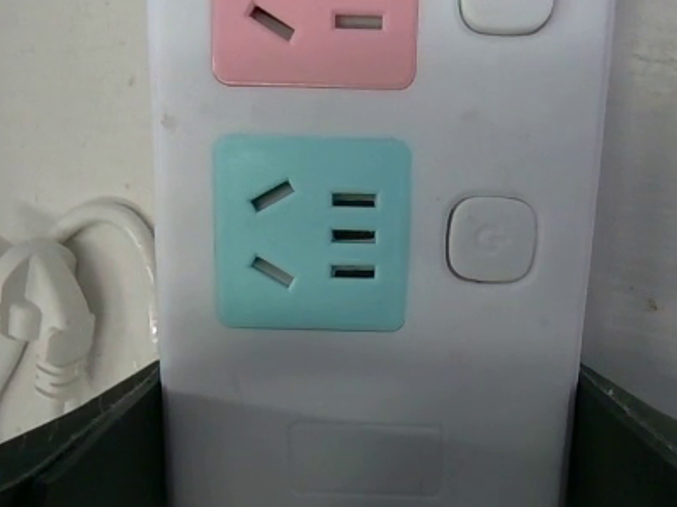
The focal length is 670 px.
A robot must accept the correct claim about distance to the camera. Which does it accept: the plug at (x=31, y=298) is nearer or the socket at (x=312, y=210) is nearer?
(A) the plug is nearer (B) the socket is nearer
-> B
In a depth map where nearer surfaces are rendered brighter, which of the plug or the socket would appear darker?
(A) the plug (B) the socket
-> A
Suppose someone mistakenly exchanged the positions of the plug and the socket. Would the plug end up on the right or left of the socket from this camera's view?
(A) right (B) left
-> A
If the image were displayed upside down on a monitor, which of the plug or the socket would a viewer see further up the screen?
(A) the socket (B) the plug
-> B
If the arm must approach the plug from the side without crossing over the socket in the image, should it come from the left or right?
(A) left (B) right
-> A
